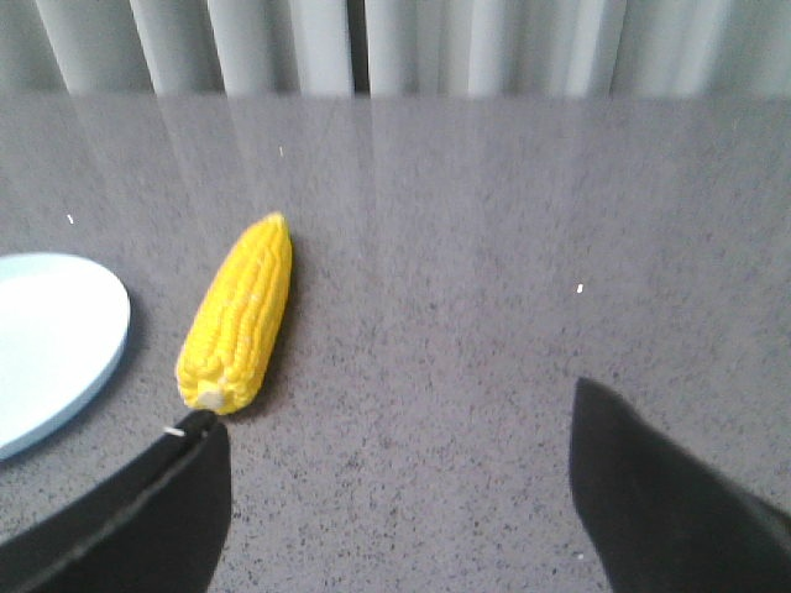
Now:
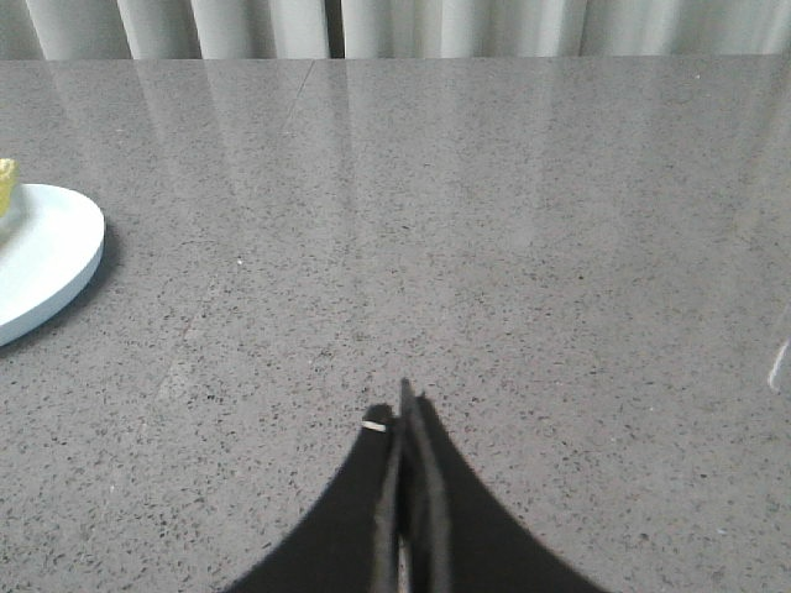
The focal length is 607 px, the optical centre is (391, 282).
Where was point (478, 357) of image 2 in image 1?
[510, 474]
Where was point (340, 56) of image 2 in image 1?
[365, 88]
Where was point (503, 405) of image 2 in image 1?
[537, 536]
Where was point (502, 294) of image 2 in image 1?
[533, 394]
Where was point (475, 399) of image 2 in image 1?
[507, 527]
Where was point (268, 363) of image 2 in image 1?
[295, 475]
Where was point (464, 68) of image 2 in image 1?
[492, 109]
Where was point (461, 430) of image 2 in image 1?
[493, 566]
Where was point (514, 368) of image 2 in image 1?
[547, 489]
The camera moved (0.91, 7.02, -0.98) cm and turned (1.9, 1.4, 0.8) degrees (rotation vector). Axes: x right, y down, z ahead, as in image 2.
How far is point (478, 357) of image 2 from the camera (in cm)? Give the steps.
In image 1: (510, 474)
Lens distortion: small
With the camera's turn undone = (510, 474) rotated by (-1.9, -1.4, -0.8) degrees = (499, 494)
Shift in y = 494 - 357 = 137 px
Pixels from centre = 494 - 282 = 212 px
Depth = (focal length * move down - pixels from centre * move ahead) / shift = (607 * 7.02 - 212 * (-0.98)) / 137 = (4261.14 - (-207.76)) / 137 = 4468.9 / 137 = 32.6 cm
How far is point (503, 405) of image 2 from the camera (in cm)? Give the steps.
In image 1: (537, 536)
Lens distortion: small
With the camera's turn undone = (537, 536) rotated by (-1.9, -1.4, -0.8) degrees = (527, 556)
Shift in y = 556 - 405 = 151 px
Pixels from centre = 556 - 282 = 274 px
Depth = (focal length * move down - pixels from centre * move ahead) / shift = (607 * 7.02 - 274 * (-0.98)) / 151 = (4261.14 - (-268.52)) / 151 = 4529.66 / 151 = 30.0 cm
